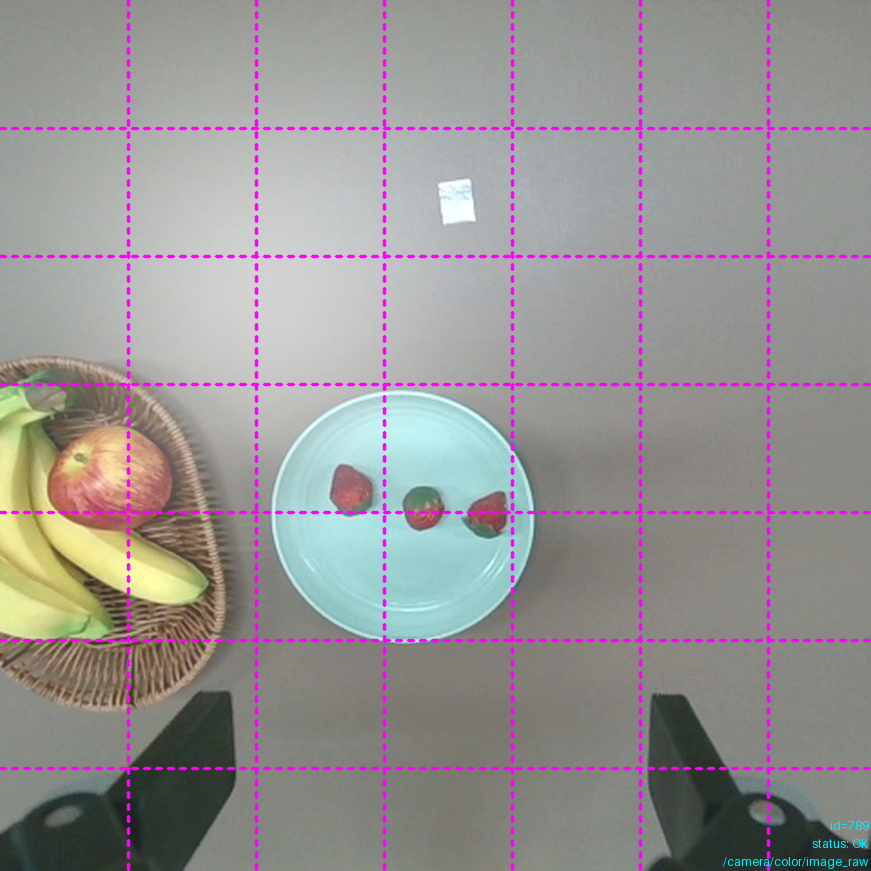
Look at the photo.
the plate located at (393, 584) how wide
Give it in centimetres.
20.0cm
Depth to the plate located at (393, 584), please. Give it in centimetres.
56.3cm
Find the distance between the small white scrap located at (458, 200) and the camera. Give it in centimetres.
51.4cm
